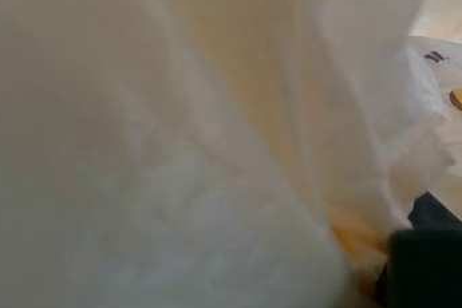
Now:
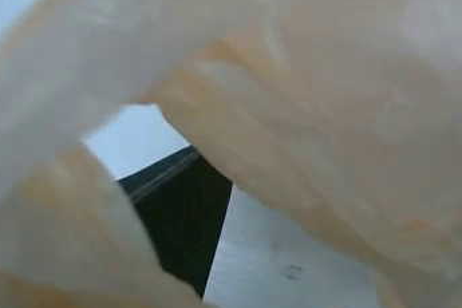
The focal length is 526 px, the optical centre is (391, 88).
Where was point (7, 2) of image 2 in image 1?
out of view
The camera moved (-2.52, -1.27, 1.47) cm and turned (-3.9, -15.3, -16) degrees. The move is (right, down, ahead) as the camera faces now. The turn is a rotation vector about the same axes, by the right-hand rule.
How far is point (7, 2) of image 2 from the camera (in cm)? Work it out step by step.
In image 1: out of view, so can't triangulate
Depth ≈ 21.2 cm
